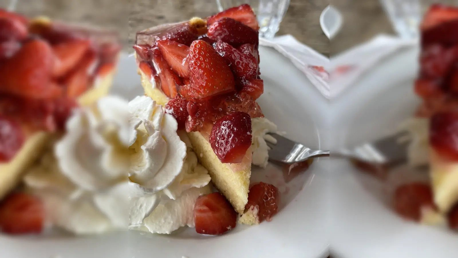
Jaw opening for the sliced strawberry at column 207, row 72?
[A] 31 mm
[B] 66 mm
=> A
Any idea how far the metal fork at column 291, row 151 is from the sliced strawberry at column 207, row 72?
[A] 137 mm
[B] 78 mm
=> B
